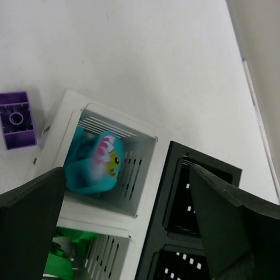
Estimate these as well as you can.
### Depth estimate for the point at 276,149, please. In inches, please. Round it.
about 20 inches

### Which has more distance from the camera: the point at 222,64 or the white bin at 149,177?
the point at 222,64

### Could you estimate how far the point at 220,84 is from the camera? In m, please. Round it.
about 0.45 meters

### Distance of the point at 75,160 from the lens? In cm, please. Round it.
about 23 centimeters

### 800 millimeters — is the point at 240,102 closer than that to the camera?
yes

